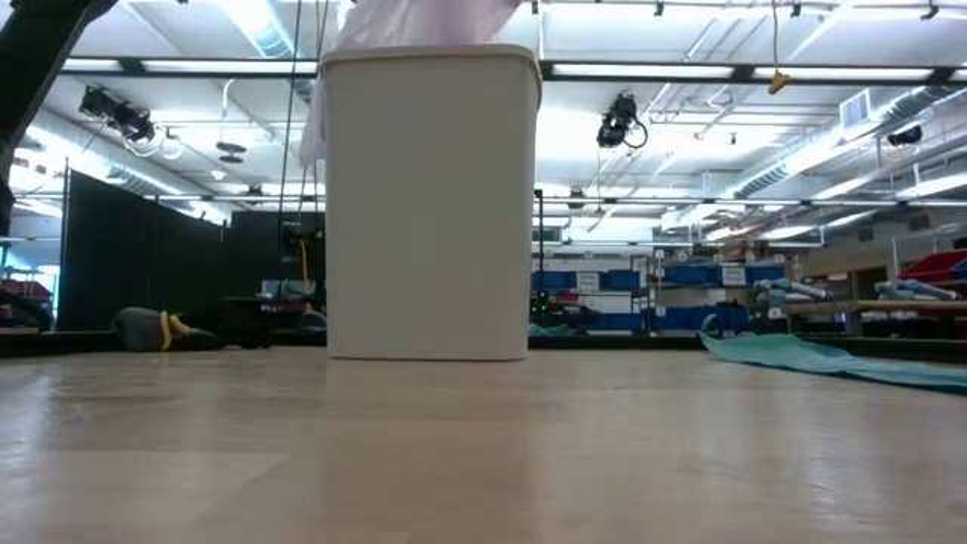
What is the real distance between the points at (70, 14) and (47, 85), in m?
0.065
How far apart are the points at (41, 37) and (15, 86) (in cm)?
5.0
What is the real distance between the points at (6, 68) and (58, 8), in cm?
7.0
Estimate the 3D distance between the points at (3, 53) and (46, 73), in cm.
2.8
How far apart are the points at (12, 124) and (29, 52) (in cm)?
6.5
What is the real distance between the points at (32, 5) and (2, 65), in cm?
6.0
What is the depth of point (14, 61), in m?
0.408
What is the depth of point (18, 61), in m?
0.410
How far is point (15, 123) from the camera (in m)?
0.406
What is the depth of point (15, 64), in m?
0.408
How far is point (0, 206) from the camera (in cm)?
39.3
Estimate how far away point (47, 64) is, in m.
0.421
